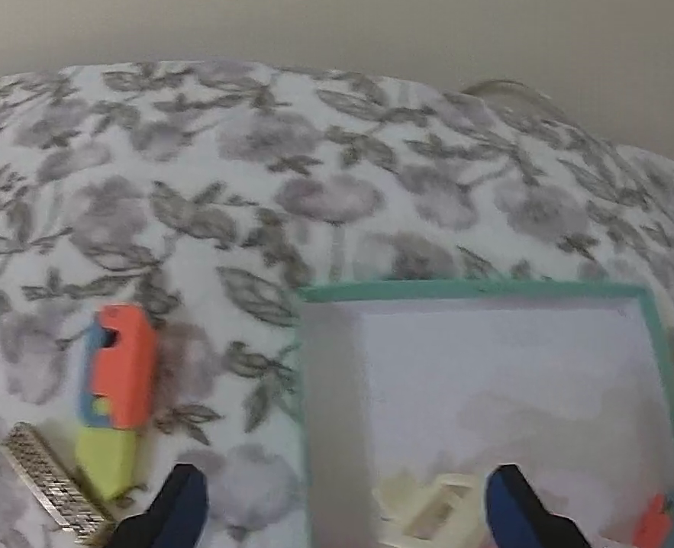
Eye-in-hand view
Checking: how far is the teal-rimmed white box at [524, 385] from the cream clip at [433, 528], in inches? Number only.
4.2
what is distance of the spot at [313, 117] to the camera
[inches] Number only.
14.3
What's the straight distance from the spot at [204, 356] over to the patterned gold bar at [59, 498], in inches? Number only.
4.5
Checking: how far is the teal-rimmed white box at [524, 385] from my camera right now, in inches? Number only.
10.0
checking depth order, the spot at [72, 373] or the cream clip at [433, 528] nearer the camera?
cream clip at [433, 528]
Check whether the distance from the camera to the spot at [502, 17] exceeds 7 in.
yep
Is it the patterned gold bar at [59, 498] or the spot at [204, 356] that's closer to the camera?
patterned gold bar at [59, 498]
